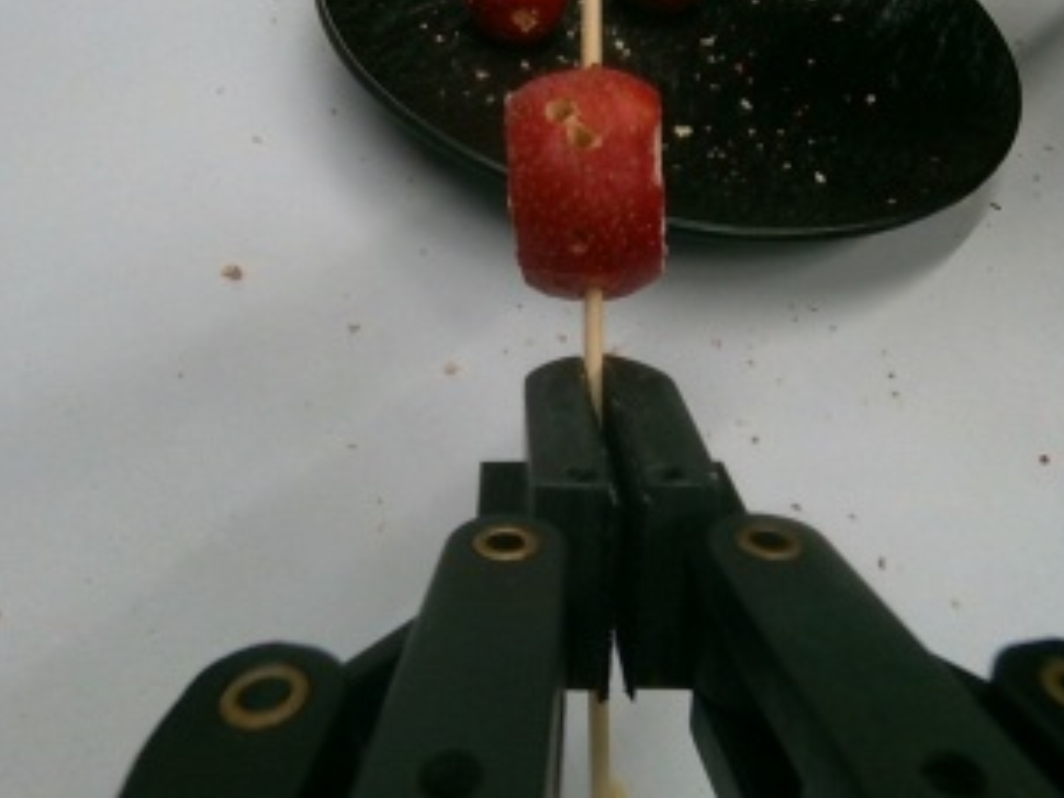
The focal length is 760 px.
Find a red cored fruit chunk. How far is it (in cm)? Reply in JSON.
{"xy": [582, 110], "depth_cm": 8.0}
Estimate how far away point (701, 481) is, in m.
0.075
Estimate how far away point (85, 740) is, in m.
0.119
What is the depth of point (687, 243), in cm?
19.7
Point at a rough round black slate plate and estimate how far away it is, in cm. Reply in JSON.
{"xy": [831, 71], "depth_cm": 23.4}
